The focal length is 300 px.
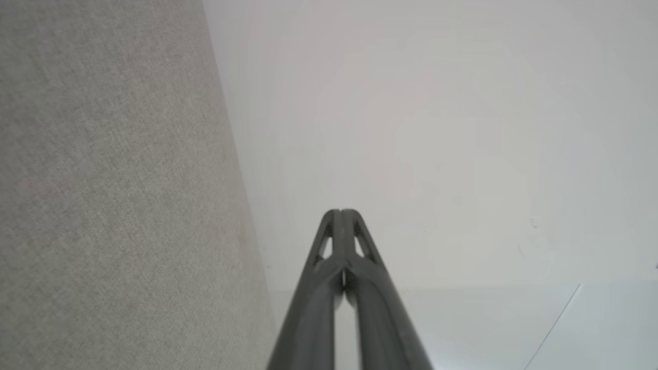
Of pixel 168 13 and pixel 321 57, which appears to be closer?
pixel 168 13

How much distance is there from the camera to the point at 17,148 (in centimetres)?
13.9

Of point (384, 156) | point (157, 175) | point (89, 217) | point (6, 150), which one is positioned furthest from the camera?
point (384, 156)

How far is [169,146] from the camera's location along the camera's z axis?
0.251 m

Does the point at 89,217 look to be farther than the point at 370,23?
No

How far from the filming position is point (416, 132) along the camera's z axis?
1.925 ft

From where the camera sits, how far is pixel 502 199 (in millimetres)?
632

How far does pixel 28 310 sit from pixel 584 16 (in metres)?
0.692

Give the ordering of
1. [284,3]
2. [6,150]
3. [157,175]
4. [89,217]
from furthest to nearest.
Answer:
1. [284,3]
2. [157,175]
3. [89,217]
4. [6,150]

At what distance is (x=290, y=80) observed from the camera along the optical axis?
1.808 ft

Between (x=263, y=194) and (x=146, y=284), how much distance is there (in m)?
0.474

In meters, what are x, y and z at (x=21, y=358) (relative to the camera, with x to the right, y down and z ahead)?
(-0.147, 0.083, 0.145)

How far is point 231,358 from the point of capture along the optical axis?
37.8cm

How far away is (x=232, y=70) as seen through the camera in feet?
1.786

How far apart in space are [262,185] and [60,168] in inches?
20.61

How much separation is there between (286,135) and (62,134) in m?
0.463

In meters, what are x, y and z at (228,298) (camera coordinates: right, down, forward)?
(-0.118, 0.133, 0.366)

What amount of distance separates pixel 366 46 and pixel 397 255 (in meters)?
0.501

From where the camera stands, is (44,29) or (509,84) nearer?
(44,29)

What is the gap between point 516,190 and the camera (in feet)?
2.029

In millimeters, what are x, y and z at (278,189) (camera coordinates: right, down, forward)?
(-112, 8, 688)

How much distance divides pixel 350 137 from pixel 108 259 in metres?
0.472

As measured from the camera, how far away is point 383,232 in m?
0.727
